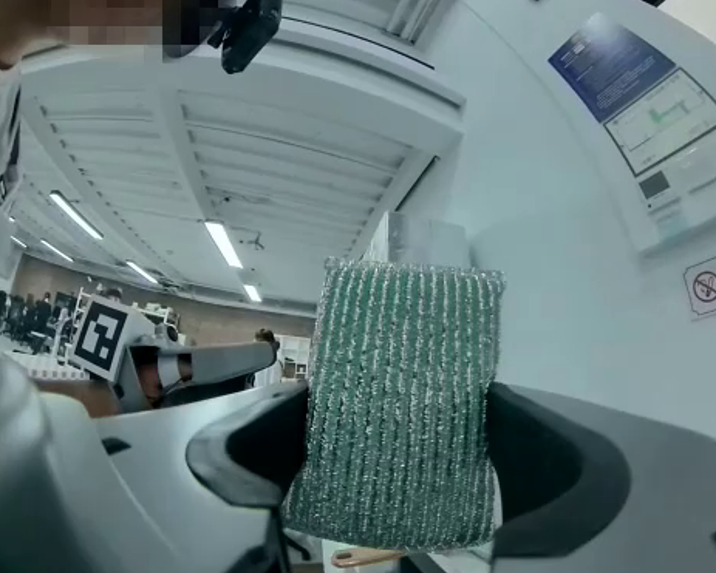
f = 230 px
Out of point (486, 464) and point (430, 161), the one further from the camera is point (430, 161).
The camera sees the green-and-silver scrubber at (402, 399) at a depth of 77 mm.
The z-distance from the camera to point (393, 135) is 1197 mm.
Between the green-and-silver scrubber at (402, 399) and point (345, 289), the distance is 48 mm.
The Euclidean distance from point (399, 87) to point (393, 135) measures 292 mm.
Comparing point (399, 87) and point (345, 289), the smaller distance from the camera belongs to point (345, 289).
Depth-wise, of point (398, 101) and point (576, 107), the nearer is point (576, 107).
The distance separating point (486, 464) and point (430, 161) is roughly 1673 mm.
